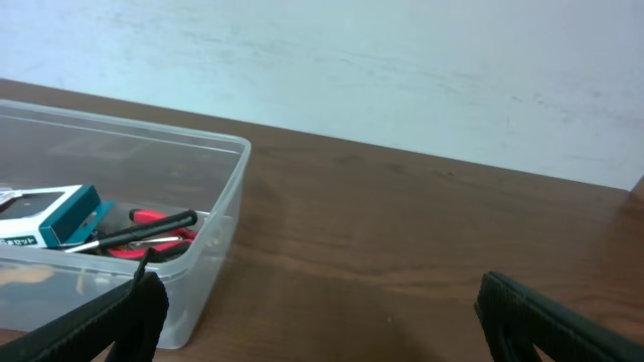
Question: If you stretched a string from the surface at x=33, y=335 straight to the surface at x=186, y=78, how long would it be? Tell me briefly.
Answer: 57.4 centimetres or so.

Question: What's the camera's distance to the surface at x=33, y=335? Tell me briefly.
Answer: The camera is 6.0 centimetres from the surface at x=33, y=335.

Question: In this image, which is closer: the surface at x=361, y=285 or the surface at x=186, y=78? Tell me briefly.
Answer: The closer one is the surface at x=361, y=285.

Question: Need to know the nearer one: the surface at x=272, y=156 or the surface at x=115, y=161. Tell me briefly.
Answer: The surface at x=115, y=161 is nearer the lens.

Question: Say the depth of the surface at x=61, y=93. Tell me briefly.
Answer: 61.3 centimetres.

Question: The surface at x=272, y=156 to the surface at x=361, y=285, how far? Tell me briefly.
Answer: The distance is about 27.2 centimetres.

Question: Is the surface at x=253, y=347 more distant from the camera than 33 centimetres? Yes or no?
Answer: no

